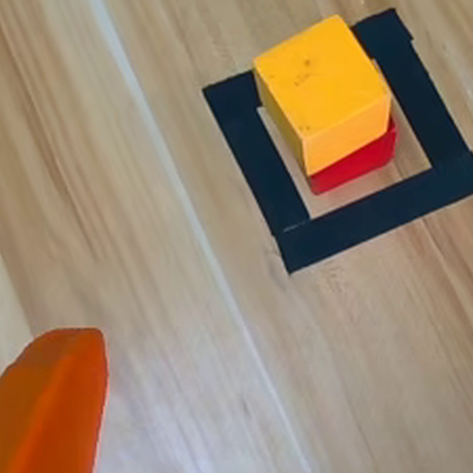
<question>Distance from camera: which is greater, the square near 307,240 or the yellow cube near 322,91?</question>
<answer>the square</answer>
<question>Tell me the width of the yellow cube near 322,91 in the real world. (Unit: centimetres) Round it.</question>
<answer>about 4 cm</answer>
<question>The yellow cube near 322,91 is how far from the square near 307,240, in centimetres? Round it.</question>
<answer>about 9 cm</answer>
